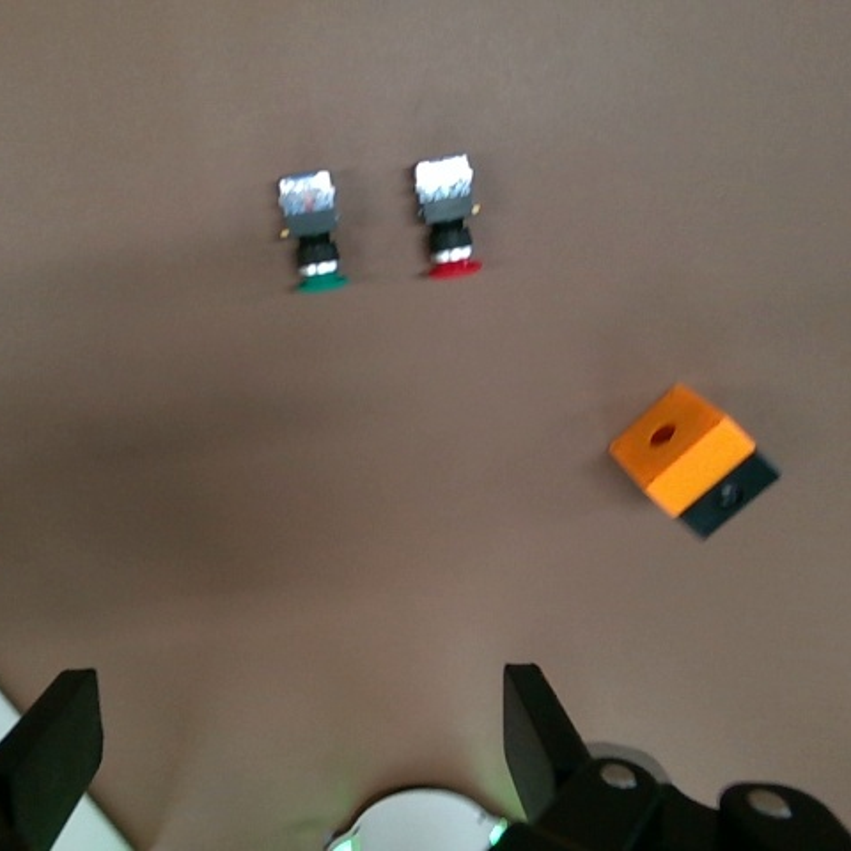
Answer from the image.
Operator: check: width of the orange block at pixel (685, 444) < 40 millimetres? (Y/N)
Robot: N
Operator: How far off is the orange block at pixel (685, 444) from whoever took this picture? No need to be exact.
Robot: 47 centimetres
